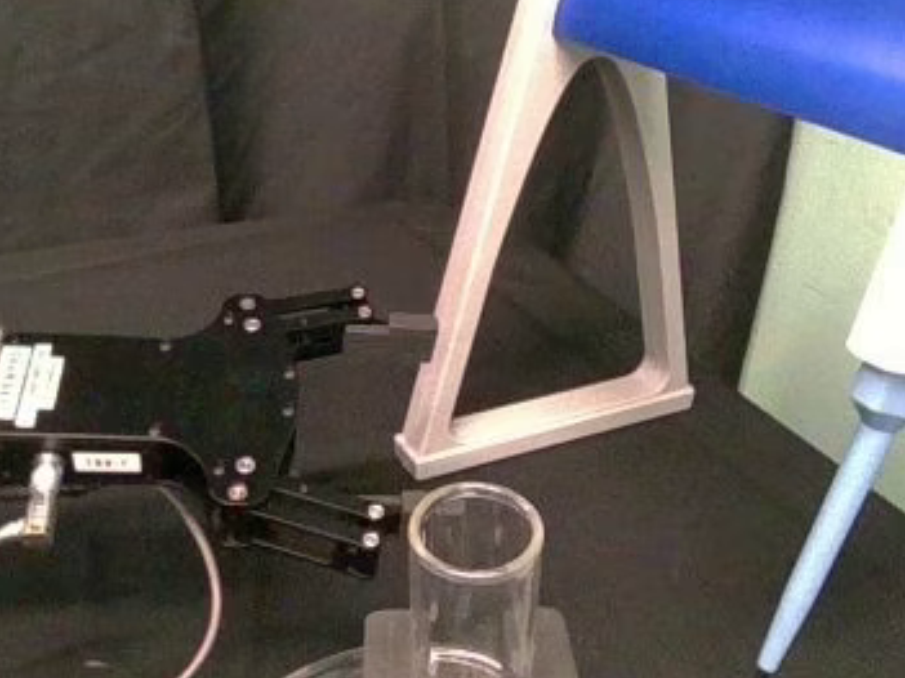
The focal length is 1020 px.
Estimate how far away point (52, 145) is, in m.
0.712
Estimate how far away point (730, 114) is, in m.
0.830
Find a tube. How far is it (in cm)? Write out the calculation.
Position in the image: (473, 534)
Endpoints: (416, 665), (532, 665)
Apparent span = 532 - 416 = 116 px
True span ~ 1.6 cm
Depth = focal length * true span / apparent span = 1020 * 1.6 / 116 = 14.1 cm
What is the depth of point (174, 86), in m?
0.721
